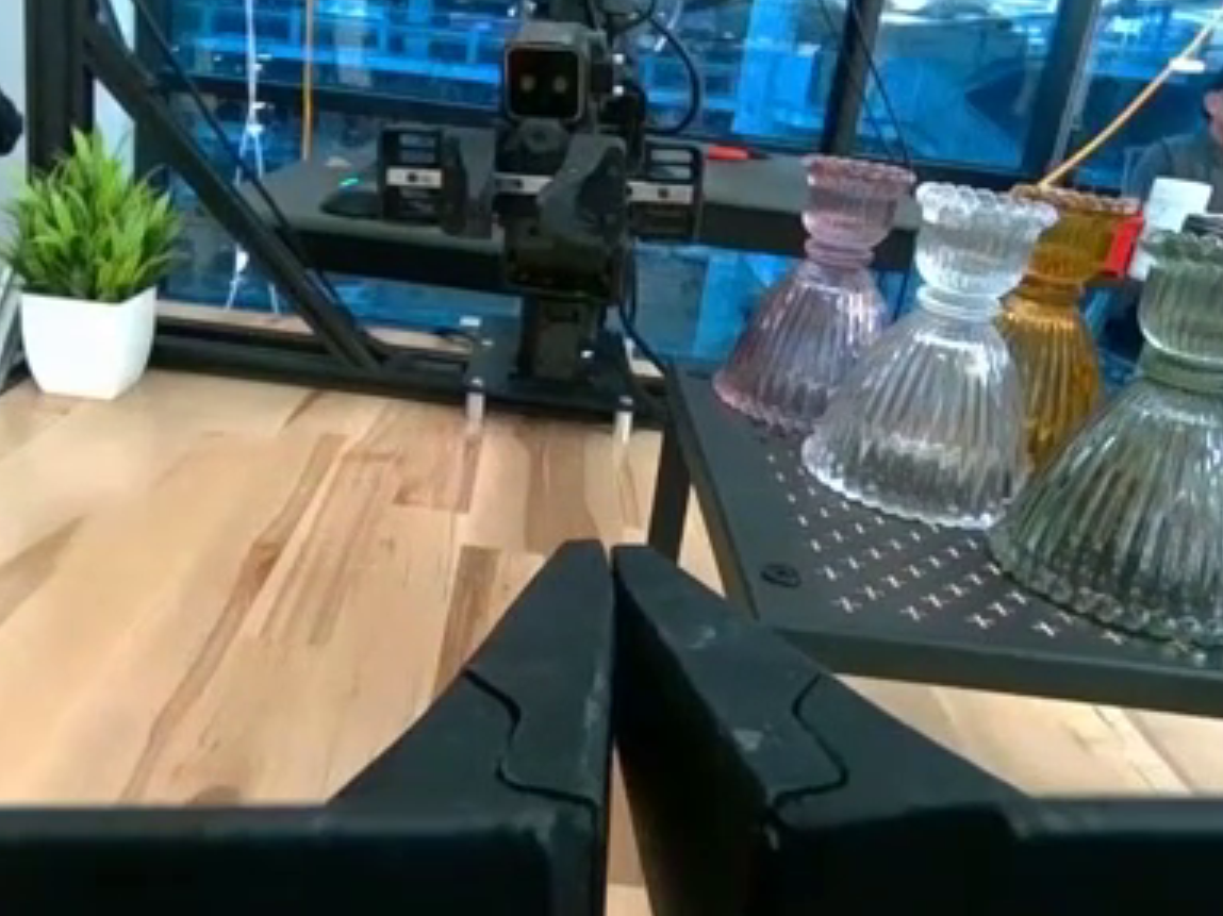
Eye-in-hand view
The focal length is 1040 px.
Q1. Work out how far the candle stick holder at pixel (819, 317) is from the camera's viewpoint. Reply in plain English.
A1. The candle stick holder at pixel (819, 317) sits 37.1 cm from the camera.

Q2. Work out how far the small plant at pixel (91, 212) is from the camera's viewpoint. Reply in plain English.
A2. The small plant at pixel (91, 212) sits 66.0 cm from the camera.

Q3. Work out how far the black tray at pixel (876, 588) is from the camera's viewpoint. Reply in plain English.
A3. The black tray at pixel (876, 588) sits 25.3 cm from the camera.

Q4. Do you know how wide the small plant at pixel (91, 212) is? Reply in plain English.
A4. From the image, the width of the small plant at pixel (91, 212) is estimated at 10.0 cm.

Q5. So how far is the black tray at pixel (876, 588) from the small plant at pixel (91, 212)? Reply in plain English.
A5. The Euclidean distance from the black tray at pixel (876, 588) to the small plant at pixel (91, 212) measures 57.1 cm.

